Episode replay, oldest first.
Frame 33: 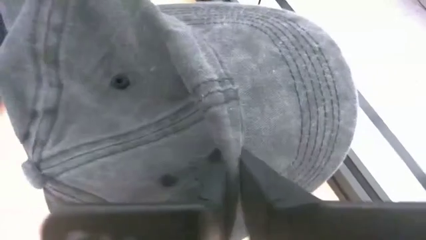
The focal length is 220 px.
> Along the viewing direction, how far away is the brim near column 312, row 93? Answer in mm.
120
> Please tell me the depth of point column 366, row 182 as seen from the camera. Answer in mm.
162
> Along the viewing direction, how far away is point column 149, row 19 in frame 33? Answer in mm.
95
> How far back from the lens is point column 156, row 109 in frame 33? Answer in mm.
102
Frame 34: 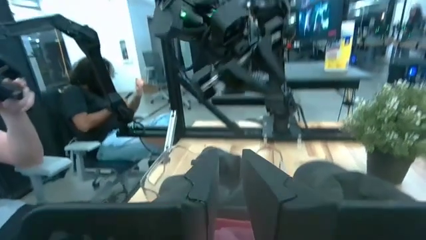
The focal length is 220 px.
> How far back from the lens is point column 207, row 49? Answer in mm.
372
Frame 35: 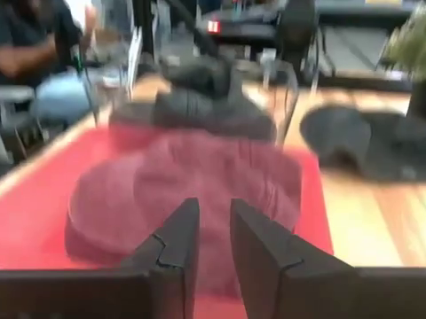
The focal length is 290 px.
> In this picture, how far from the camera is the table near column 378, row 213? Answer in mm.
329
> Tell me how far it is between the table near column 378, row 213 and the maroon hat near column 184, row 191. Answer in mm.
235
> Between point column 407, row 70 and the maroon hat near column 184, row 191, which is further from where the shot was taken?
point column 407, row 70
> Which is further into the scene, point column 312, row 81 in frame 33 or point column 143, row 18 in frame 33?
point column 312, row 81 in frame 33
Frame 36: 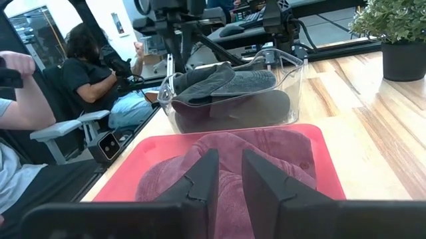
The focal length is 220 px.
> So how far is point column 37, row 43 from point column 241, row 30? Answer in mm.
3405
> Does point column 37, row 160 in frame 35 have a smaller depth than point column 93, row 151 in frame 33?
No.
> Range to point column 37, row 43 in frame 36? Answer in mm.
3075
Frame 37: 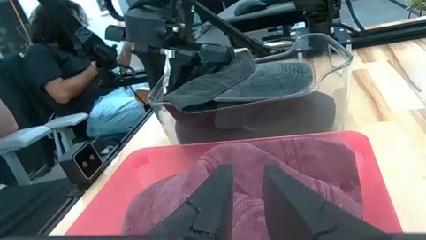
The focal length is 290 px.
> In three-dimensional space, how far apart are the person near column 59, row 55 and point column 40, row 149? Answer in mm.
606
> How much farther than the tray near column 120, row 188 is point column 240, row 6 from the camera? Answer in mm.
801
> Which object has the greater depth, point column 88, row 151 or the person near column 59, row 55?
person near column 59, row 55
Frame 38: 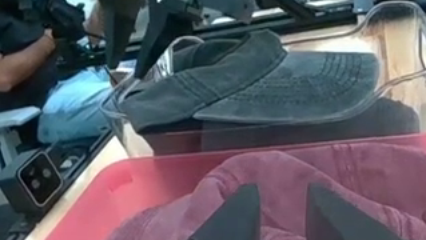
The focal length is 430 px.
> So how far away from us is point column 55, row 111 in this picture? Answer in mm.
1601
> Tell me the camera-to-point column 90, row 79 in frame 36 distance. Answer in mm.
1573
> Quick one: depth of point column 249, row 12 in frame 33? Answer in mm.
117
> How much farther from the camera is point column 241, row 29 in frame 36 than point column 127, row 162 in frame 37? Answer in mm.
726
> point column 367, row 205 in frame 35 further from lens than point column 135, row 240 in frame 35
Yes.
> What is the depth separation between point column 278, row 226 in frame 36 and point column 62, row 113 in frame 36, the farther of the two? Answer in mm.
1564
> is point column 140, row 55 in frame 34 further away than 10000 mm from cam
No.
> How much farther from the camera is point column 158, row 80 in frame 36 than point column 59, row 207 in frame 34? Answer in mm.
799
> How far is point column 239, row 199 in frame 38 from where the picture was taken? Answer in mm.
93
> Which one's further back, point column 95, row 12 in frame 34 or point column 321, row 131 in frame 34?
point column 95, row 12 in frame 34
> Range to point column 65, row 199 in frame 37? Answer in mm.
409
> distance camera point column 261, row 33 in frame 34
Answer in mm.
350
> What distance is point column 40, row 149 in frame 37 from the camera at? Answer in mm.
1806
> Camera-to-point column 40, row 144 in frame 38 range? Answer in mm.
1689
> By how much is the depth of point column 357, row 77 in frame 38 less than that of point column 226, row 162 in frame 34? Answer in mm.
101
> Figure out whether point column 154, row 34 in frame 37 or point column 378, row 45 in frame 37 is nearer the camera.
point column 154, row 34 in frame 37
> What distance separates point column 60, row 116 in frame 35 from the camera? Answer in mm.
1491
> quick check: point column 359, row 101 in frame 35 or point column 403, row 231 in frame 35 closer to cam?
point column 403, row 231 in frame 35
